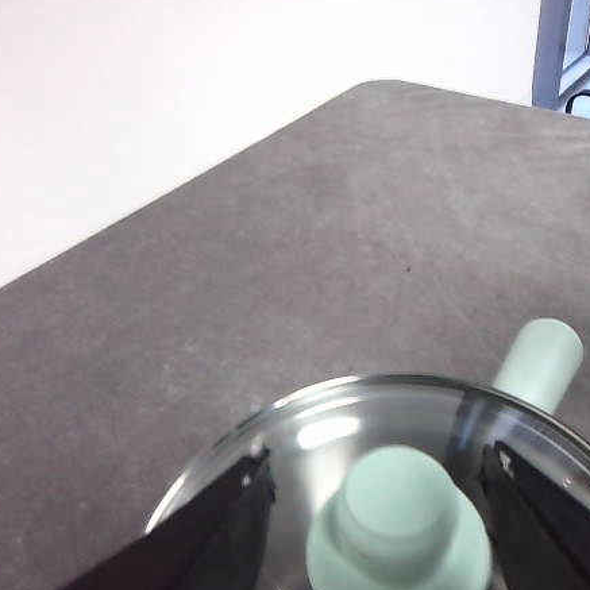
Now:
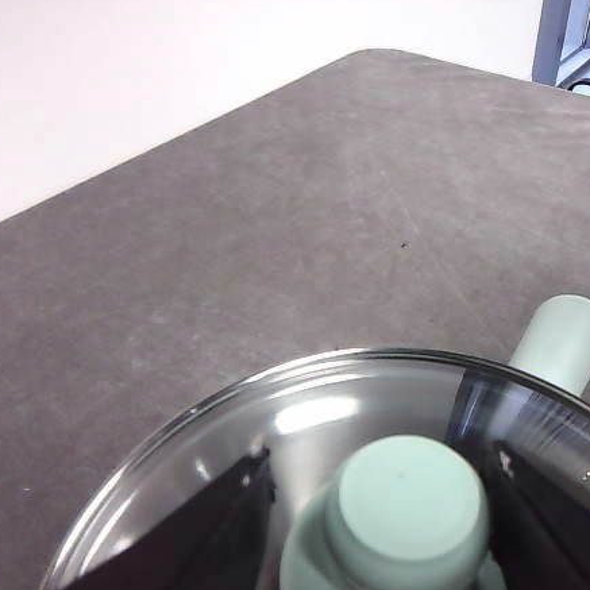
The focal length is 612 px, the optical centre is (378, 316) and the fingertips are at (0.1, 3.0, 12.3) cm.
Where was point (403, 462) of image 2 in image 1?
[393, 466]
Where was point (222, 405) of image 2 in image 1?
[253, 428]
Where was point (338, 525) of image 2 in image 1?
[345, 515]
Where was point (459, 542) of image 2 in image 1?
[436, 522]
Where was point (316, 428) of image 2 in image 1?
[332, 443]
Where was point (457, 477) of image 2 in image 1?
[433, 475]
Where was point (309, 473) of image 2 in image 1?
[329, 478]
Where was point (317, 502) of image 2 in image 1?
[332, 500]
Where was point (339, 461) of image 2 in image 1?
[348, 468]
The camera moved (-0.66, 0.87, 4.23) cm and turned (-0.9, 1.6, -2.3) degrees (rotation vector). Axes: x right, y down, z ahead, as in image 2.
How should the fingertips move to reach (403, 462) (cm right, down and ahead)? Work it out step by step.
In image 1: (393, 466)
Lens distortion: small
Corrected for the turn = (393, 466) rotated by (0.9, -1.6, 2.3) degrees = (370, 456)
Disparity in x = 370 − 403 = -33 px
Pixels from centre = 370 − 378 = -8 px
Depth = (focal length × move right − pixels from centre × move ahead) / disparity = (612 × (-0.66) − (-8) × 4.23) / (-33) = (-403.92 − (-33.84)) / (-33) = -370.08 / (-33) = 11.2 cm
Right of the camera = (x − centre x) × depth / focal length = (403 − 378) × 11.2 / 612 = 0.5 cm
Down from the camera = (y − centre y) × depth / focal length = (462 − 316) × 11.2 / 612 = 2.7 cm
Offset = (right, down, depth) − fingertips = (0.5, 2.7, 11.2) − (0.1, 3.0, 12.3) = (0.4, -0.3, -1.1) cm
Between the fingers? yes
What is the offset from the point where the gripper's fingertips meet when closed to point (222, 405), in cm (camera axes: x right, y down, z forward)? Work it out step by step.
In image 1: (253, 428)
Lens distortion: small
Corrected for the turn = (253, 428) rotated by (0.9, -1.6, 2.3) degrees = (231, 413)
Disparity in x = 231 − 222 = 9 px, too small to triangulate
Estimated depth ≈ 18.0 cm
Right of the camera = (x − centre x) × depth / focal length = (222 − 378) × 18.0 / 612 = -4.6 cm
Down from the camera = (y − centre y) × depth / focal length = (405 − 316) × 18.0 / 612 = 2.6 cm
Offset = (right, down, depth) − fingertips = (-4.6, 2.6, 18.0) − (0.1, 3.0, 12.3) = (-4.7, -0.4, 5.7) cm
Between the fingers? no
